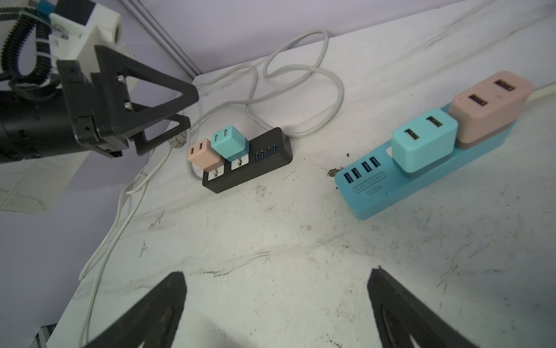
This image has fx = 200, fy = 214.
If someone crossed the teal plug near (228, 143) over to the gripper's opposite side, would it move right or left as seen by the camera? Right
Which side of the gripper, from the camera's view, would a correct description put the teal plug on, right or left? Left
